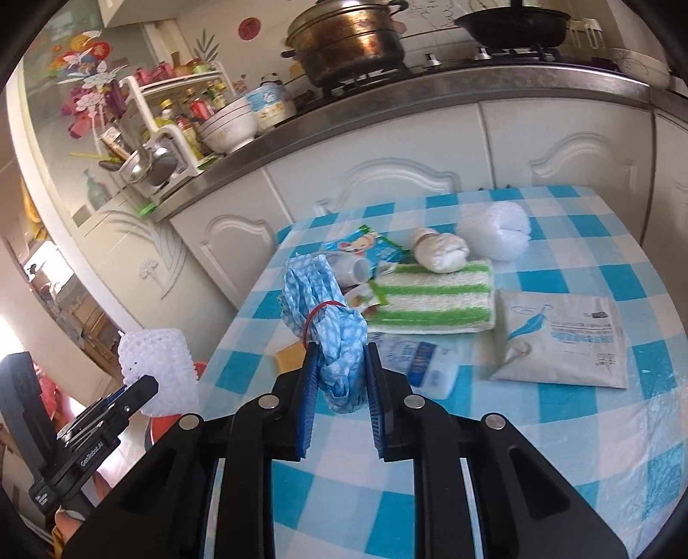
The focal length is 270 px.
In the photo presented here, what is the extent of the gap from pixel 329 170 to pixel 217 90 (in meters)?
0.565

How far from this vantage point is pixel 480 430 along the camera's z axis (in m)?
0.064

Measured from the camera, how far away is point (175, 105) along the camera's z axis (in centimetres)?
48.6

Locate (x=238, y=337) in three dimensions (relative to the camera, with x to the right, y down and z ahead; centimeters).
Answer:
(-14.8, 7.3, 33.6)

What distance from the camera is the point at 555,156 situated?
1.001 ft

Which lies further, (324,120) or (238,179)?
(238,179)

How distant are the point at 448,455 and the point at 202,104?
83.6 centimetres

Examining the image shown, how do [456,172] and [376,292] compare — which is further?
[456,172]

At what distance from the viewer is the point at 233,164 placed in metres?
0.455

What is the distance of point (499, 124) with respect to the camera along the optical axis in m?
0.309

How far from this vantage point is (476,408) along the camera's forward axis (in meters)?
0.170

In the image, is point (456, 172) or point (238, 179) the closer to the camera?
point (456, 172)

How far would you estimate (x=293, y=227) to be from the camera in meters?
0.537

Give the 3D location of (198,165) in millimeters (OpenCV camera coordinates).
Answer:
(-341, -274, 494)

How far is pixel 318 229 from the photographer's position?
483 mm

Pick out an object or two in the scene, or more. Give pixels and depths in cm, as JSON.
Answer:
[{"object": "blue-checked counter", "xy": [559, 267], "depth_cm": 22.5}]

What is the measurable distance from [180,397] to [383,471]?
6.99 inches

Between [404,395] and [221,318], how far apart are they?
95.3 centimetres
